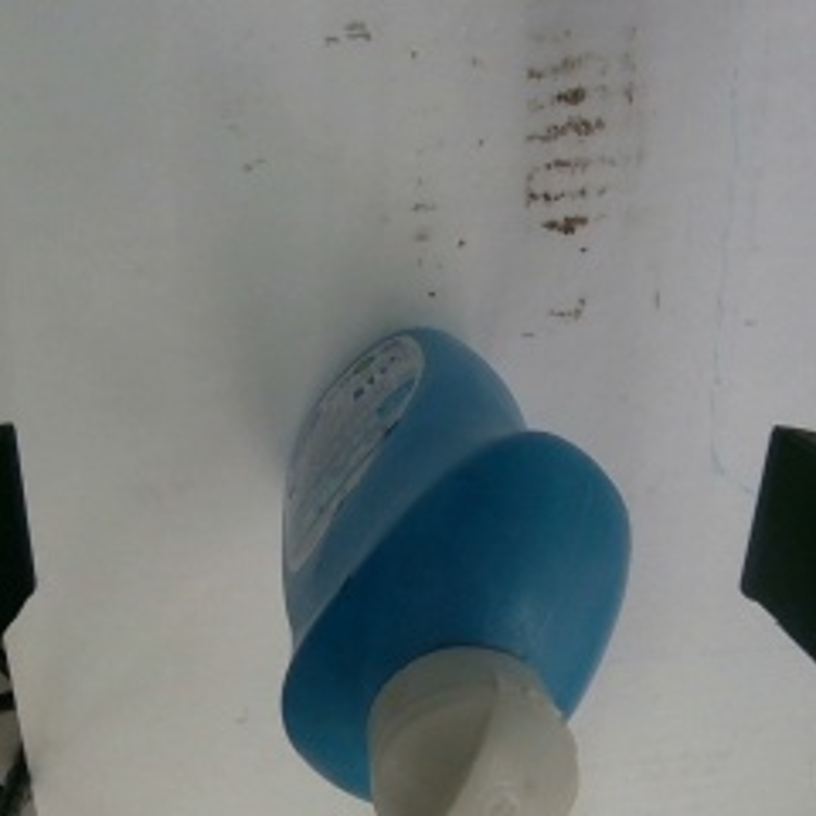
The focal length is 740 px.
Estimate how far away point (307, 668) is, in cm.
14.2
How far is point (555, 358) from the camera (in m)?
0.291
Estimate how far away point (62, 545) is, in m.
0.307
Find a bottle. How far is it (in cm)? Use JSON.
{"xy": [453, 549], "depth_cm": 13.7}
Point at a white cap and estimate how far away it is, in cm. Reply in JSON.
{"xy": [474, 746], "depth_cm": 10.9}
